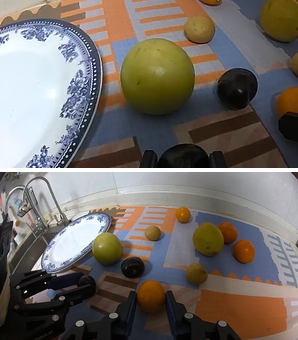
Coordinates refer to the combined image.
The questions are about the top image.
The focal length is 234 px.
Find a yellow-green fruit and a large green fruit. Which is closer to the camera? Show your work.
Yellow-green fruit: at (282, 18), depth ≈ 20.3 cm
Large green fruit: at (157, 76), depth ≈ 13.5 cm
Depths: 13.5 < 20.3
Closer: large green fruit
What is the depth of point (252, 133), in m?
0.155
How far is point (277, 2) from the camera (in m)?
0.205
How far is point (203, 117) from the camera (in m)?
0.161
